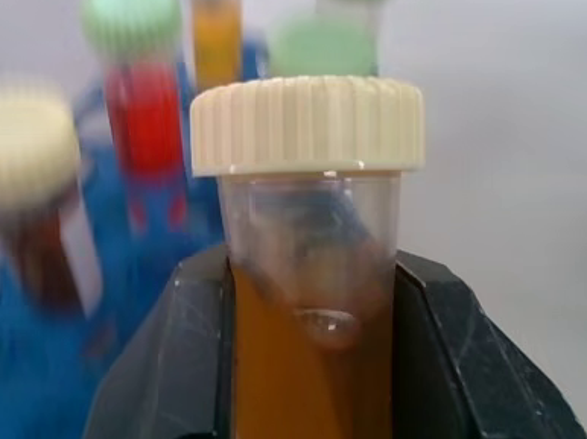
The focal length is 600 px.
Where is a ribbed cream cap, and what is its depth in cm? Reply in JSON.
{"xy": [307, 123], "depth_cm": 7.5}
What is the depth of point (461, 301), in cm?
7.7
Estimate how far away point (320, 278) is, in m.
0.079
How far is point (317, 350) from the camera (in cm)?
7.9
